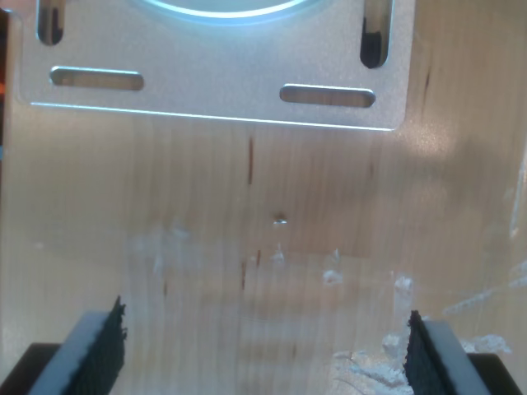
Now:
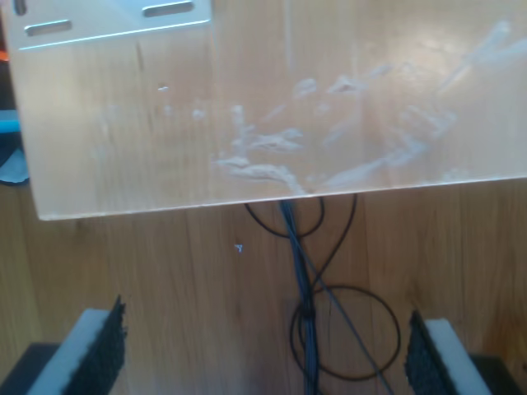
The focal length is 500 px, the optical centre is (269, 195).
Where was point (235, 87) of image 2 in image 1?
[410, 246]
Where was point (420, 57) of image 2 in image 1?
out of view
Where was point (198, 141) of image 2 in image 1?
[320, 323]
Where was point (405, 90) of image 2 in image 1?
out of view
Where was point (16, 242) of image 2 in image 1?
out of view
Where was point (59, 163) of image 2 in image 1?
[60, 311]
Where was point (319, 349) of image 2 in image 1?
out of view
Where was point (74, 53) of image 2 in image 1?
[134, 132]
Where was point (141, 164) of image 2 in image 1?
[208, 340]
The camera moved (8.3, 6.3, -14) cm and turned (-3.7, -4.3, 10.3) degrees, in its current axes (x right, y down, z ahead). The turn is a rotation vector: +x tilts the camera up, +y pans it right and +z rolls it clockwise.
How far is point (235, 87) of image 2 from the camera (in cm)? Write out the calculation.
Same point in image 1: (410, 246)
Lens distortion: small
Corrected for the turn = (410, 246) rotated by (3.7, 4.3, -10.3) degrees = (455, 185)
Shift in x = 455 − 235 = 220 px
Pixels from centre = 455 − 269 = 186 px
Depth = (focal length × move right − pixels from centre × move ahead) ÷ shift = (500 × 8.3 − 186 × (-14)) ÷ 220 = (4150 − (-2604)) ÷ 220 = 6754 ÷ 220 = 30.7 cm
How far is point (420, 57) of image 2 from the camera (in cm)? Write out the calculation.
Same point in image 1: out of view, so can't triangulate
Depth by eye ≈ 29.8 cm
